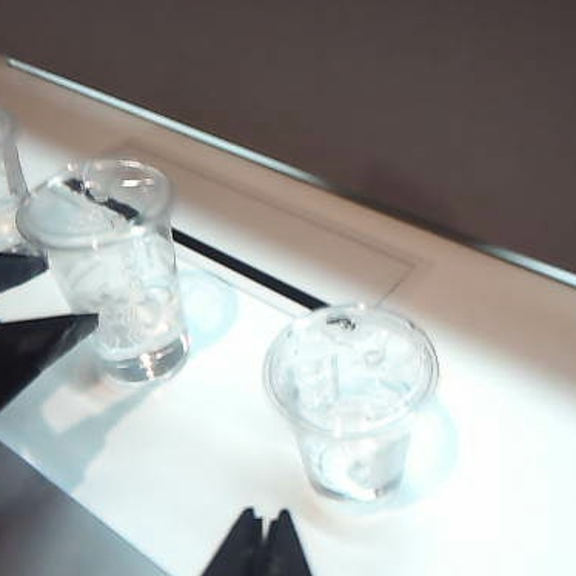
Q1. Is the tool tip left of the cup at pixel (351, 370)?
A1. Yes.

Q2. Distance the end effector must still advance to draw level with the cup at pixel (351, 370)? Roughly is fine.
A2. 9 inches.

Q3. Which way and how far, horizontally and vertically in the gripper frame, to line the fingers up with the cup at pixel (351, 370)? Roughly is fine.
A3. Right by 1 inch and down by 6 inches.

